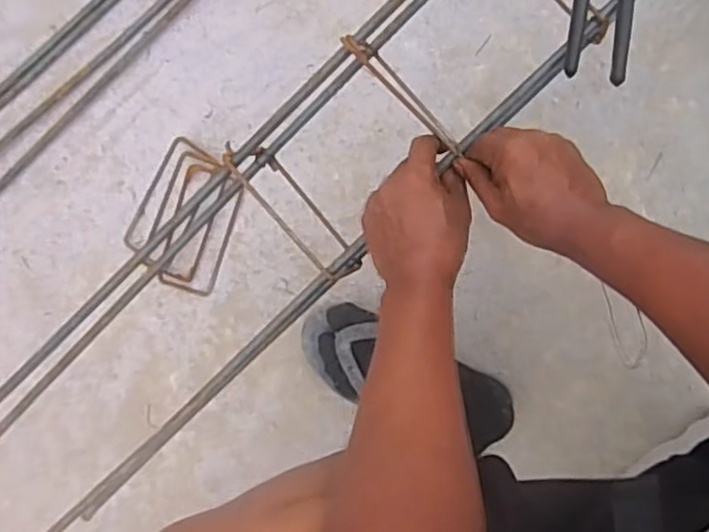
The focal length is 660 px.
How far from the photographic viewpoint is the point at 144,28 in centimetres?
82.5

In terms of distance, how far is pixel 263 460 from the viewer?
0.883 metres

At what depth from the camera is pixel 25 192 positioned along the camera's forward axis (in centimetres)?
90.7

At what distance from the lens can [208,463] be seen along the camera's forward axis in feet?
2.968

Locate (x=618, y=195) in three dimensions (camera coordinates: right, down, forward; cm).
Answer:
(29.8, -8.1, 69.5)

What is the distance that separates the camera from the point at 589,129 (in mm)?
697

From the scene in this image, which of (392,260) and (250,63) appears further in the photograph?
(250,63)

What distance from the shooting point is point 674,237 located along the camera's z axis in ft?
1.311

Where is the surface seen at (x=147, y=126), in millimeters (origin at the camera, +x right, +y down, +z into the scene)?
(-244, -179, 842)

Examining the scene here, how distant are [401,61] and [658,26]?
0.955 ft

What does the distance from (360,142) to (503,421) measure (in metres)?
0.349

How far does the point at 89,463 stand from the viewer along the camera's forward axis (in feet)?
3.098

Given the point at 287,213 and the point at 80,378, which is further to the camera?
the point at 80,378

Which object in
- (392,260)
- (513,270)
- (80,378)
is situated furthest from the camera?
(80,378)

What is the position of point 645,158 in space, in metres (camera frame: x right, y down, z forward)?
(0.326, -0.121, 0.679)

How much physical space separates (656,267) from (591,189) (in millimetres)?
99

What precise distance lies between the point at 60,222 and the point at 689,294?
2.563ft

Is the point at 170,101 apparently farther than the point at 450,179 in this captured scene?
Yes

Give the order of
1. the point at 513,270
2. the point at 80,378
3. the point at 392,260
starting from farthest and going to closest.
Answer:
1. the point at 80,378
2. the point at 513,270
3. the point at 392,260

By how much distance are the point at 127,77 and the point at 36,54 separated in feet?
0.393

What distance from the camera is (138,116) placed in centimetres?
84.4

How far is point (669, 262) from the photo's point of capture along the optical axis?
1.213 feet

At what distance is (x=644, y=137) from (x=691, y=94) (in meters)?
0.069
